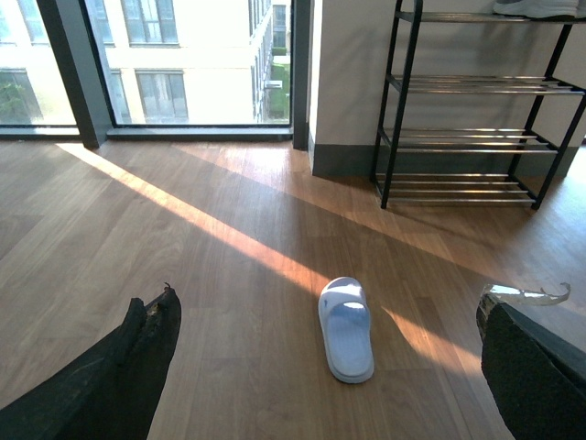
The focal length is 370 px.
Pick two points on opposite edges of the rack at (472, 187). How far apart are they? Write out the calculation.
Actual size ≈ 53.9 cm
Edges: (382, 101), (576, 127)
Apparent size = sqrt((576 - 382)^2 + (127 - 101)^2) = 196 px
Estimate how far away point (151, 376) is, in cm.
8.3
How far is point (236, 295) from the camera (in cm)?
78.1
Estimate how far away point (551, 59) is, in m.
1.026
